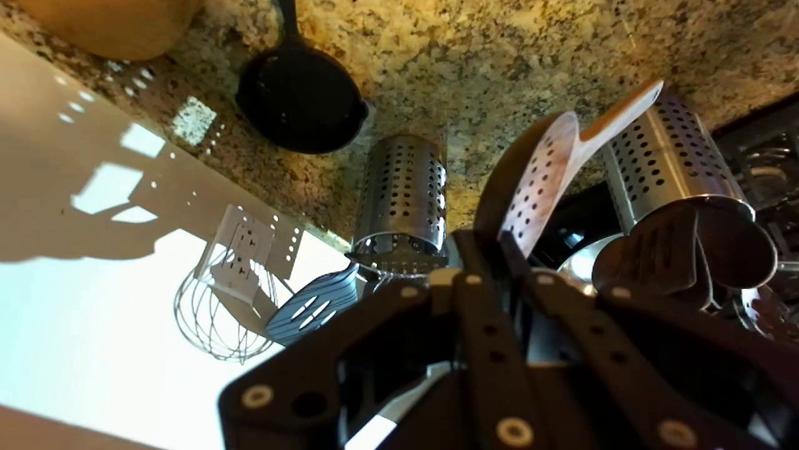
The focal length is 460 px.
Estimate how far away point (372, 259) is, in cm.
52.3
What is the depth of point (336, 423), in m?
0.081
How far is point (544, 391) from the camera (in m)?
0.089
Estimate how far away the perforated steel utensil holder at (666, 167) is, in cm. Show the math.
Actual size: about 12.7 cm
Opposite edges: (616, 208), (718, 149)
Size in the image = sqrt((718 - 616)^2 + (208 - 149)^2) = 118 px
Depth = focal length * actual size / size in the image = 460 * 12.7 / 118 = 49.5 cm
